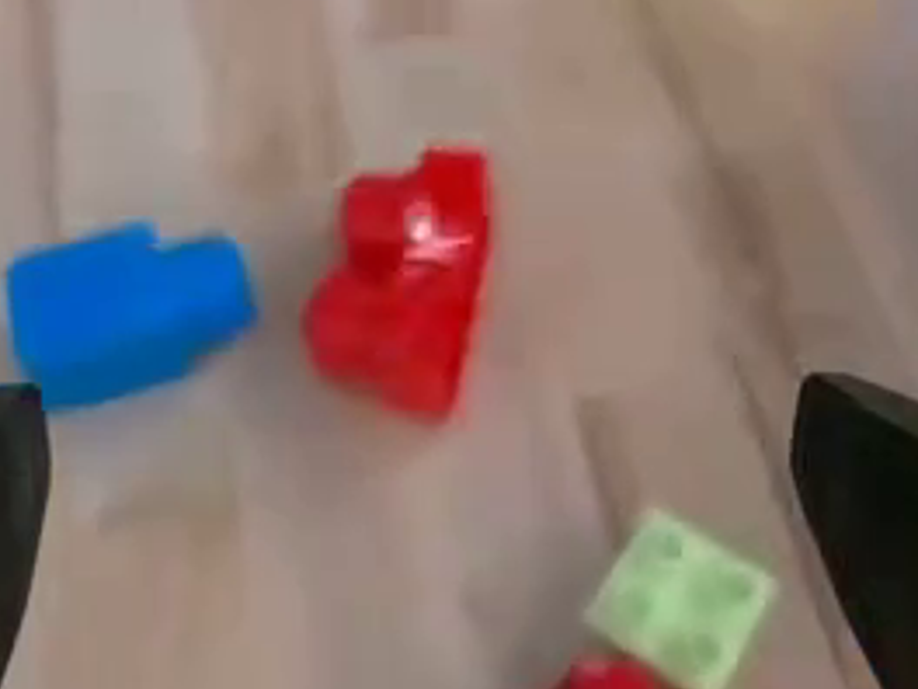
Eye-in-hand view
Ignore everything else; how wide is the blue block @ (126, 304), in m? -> 0.041 m
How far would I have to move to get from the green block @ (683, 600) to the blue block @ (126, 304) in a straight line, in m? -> 0.145 m
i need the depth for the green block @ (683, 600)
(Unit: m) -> 0.244 m
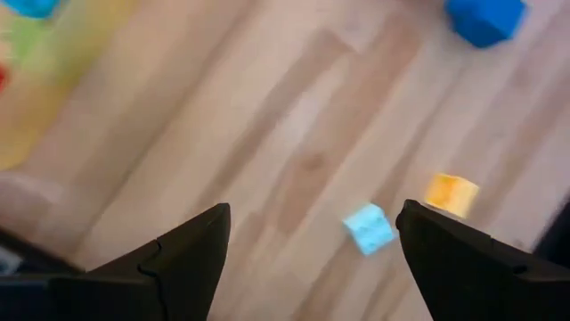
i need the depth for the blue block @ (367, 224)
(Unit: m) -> 0.246 m
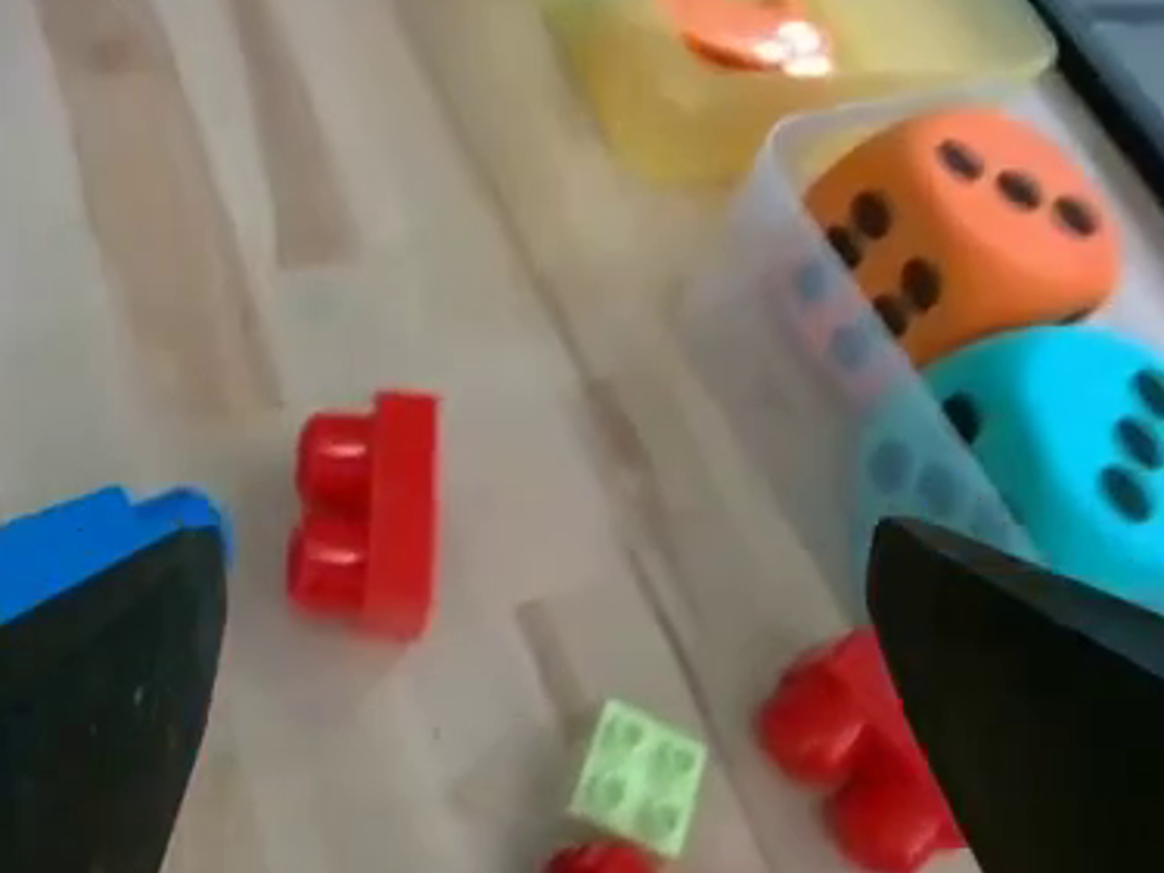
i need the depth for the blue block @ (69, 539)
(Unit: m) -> 0.242 m
